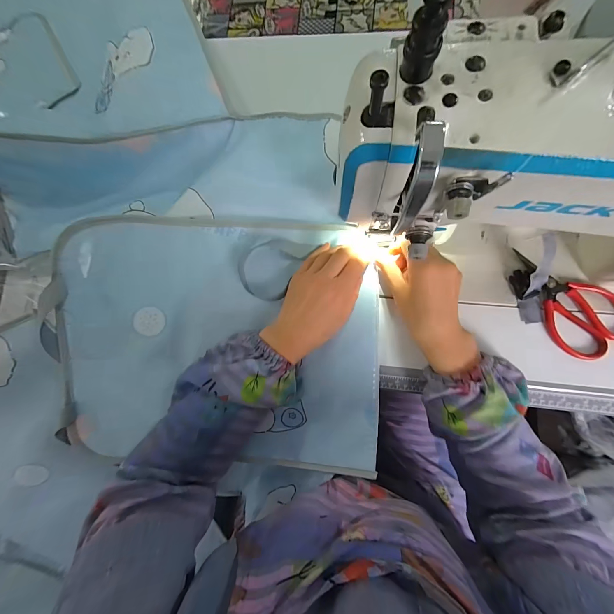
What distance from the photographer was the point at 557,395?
349 mm

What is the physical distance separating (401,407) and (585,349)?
0.266m

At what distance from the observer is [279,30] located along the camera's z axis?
0.446m

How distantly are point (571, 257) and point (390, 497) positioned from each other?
1.306ft

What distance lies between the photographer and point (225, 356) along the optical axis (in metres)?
0.345

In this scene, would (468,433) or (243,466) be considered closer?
(468,433)

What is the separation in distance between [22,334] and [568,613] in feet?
2.040

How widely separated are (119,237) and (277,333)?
235 mm

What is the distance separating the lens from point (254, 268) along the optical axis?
377 mm

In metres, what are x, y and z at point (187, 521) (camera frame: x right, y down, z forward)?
(-0.120, 0.216, 0.276)

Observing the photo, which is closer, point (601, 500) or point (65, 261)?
point (65, 261)

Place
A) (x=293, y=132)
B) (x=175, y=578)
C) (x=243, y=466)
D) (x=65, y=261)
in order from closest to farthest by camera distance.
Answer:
1. (x=175, y=578)
2. (x=65, y=261)
3. (x=293, y=132)
4. (x=243, y=466)

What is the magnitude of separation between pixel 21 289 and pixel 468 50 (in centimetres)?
61.8

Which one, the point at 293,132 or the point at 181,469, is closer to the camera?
the point at 181,469

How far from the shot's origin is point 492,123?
6.10 inches

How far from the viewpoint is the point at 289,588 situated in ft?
0.753

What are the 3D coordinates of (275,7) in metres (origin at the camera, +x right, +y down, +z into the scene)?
(-0.052, -0.493, 0.450)

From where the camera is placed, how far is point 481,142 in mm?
156

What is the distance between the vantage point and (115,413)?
0.375 meters

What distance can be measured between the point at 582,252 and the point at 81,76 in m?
0.801

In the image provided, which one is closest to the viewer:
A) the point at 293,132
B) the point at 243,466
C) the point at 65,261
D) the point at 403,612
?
the point at 403,612

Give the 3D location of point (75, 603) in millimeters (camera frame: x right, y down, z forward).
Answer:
(-179, 230, 212)

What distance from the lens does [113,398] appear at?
374 mm
